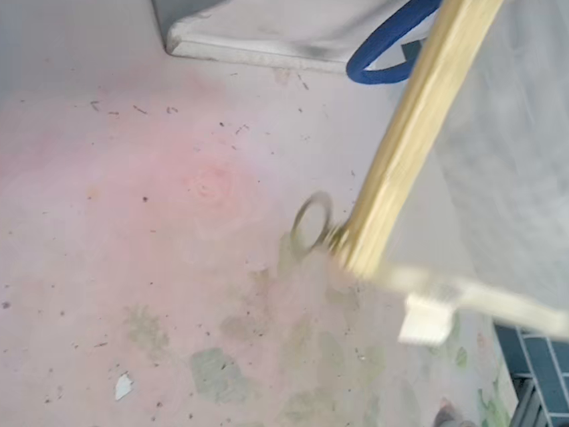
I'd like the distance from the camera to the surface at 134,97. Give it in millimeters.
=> 312 millimeters
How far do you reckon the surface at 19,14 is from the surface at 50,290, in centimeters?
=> 15.0 centimeters
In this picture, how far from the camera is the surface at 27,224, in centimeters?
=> 25.3 centimeters
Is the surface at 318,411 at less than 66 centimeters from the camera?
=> yes
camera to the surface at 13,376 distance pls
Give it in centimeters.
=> 23.7 centimeters
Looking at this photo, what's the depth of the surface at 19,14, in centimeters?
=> 27.1 centimeters
